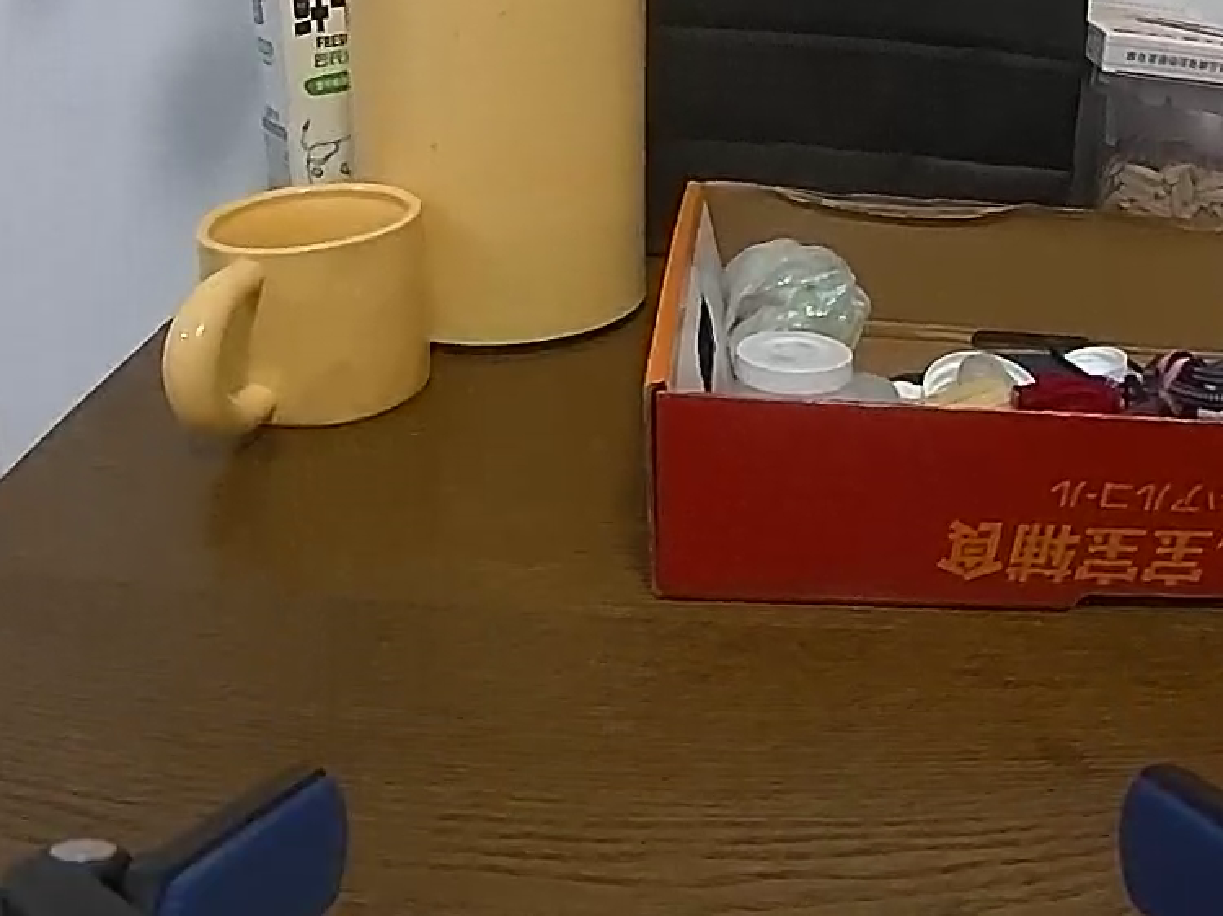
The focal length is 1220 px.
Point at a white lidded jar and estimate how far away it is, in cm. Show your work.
Location: (794, 362)
Opposite edges: (732, 365), (853, 365)
Size in the image = 853 - 732 = 121 px
True size ≈ 4.1 cm
Distance = focal length × true size / size in the image = 1220 × 4.1 / 121 = 41.3 cm
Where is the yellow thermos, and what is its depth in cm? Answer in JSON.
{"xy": [501, 41], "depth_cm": 48.3}
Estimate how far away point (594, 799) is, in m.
0.295
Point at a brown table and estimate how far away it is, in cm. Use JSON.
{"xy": [746, 775], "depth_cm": 30.4}
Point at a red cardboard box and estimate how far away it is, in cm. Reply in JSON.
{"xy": [1088, 530], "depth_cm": 35.6}
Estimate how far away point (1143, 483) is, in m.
0.346
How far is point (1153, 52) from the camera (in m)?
0.564
